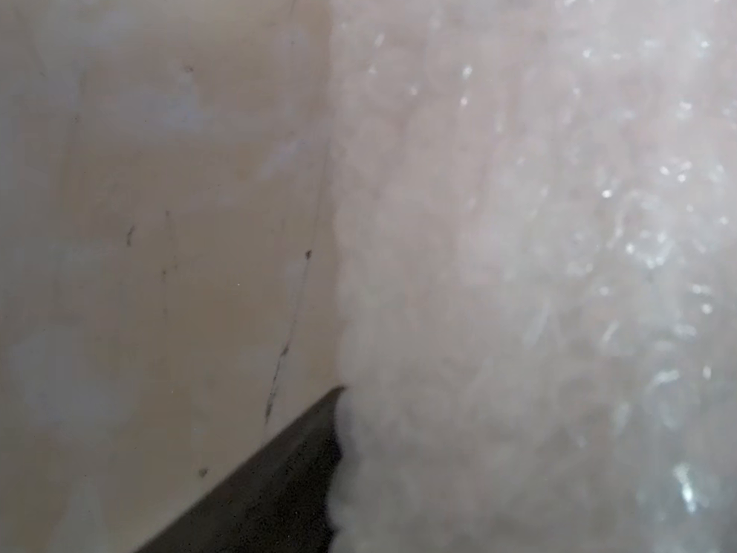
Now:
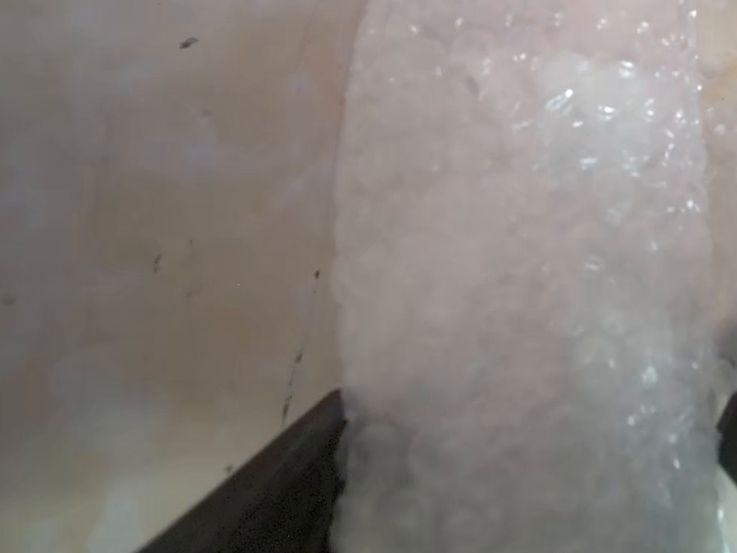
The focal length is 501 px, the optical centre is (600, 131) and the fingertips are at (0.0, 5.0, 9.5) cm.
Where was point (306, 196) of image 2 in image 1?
[298, 163]
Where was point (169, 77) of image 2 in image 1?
[149, 28]
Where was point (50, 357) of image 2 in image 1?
[11, 336]
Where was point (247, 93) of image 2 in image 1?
[235, 46]
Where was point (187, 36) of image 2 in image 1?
out of view
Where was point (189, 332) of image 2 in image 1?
[163, 314]
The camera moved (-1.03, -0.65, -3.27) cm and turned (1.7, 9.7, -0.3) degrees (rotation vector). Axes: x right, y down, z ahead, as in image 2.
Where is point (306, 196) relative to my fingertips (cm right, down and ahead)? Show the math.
In image 1: (298, 163)
Lens distortion: small
Without the rotation = (298, 163) rotated by (-1.7, -9.7, 0.3) degrees = (167, 181)
Shift in x = 167 - 306 = -139 px
Pixels from centre = 167 - 600 = -433 px
Depth = (focal length · move right - pixels from centre · move ahead) / shift = (501 · (-1.03) - (-433) · (-3.27)) / (-139) = (-516.03 - 1415.91) / (-139) = -1931.94 / (-139) = 13.9 cm
Right of the camera = (x - centre x) · depth / focal length = (306 - 600) · 13.9 / 501 = -8.2 cm
Down from the camera = (y - centre y) · depth / focal length = (196 - 131) · 13.9 / 501 = 1.8 cm
Offset = (right, down, depth) - fingertips = (-8.2, 1.8, 13.9) - (0.0, 5.0, 9.5) = (-8.2, -3.2, 4.4) cm
Between the fingers? no
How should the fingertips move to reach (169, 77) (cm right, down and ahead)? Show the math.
In image 1: (149, 28)
Lens distortion: small
Without the rotation = (149, 28) rotated by (-1.7, -9.7, 0.3) degrees = (-30, 22)
Shift in x = -30 - 169 = -199 px
Pixels from centre = -30 - 600 = -630 px
Depth = (focal length · move right - pixels from centre · move ahead) / shift = (501 · (-1.03) - (-630) · (-3.27)) / (-199) = (-516.03 - 2060.1) / (-199) = -2576.13 / (-199) = 12.9 cm
Right of the camera = (x - centre x) · depth / focal length = (169 - 600) · 12.9 / 501 = -11.1 cm
Down from the camera = (y - centre y) · depth / focal length = (77 - 131) · 12.9 / 501 = -1.4 cm
Offset = (right, down, depth) - fingertips = (-11.1, -1.4, 12.9) - (0.0, 5.0, 9.5) = (-11.1, -6.4, 3.4) cm
Between the fingers? no
